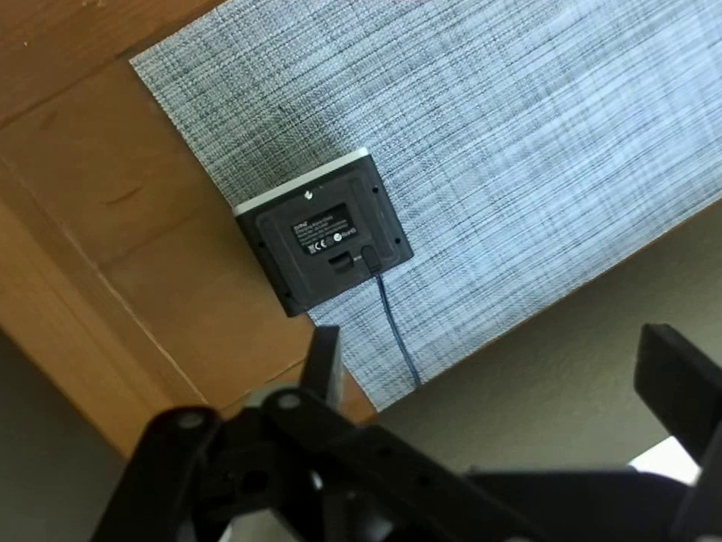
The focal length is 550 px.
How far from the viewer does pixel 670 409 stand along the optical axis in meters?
0.139

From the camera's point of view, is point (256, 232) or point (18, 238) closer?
point (256, 232)

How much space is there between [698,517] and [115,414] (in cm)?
45.7

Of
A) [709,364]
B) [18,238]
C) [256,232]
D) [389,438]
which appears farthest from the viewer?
[18,238]

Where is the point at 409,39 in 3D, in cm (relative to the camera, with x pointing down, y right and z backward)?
(-16.6, 3.5, -39.8)

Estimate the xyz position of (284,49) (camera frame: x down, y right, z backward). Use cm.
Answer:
(-15.4, -5.2, -38.8)

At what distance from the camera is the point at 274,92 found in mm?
395

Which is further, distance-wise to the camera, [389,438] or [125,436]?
[125,436]

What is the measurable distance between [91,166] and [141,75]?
0.074m

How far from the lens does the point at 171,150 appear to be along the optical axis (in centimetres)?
40.0

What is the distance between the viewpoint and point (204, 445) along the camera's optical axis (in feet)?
0.331

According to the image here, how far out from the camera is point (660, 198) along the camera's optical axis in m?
0.470

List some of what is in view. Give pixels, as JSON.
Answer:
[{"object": "thin cord", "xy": [394, 329]}]

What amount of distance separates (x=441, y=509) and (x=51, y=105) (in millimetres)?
401

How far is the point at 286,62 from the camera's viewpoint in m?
0.391

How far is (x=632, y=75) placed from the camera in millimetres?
433

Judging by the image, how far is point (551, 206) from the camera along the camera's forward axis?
45.6 centimetres

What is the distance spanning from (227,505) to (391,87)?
0.348 meters
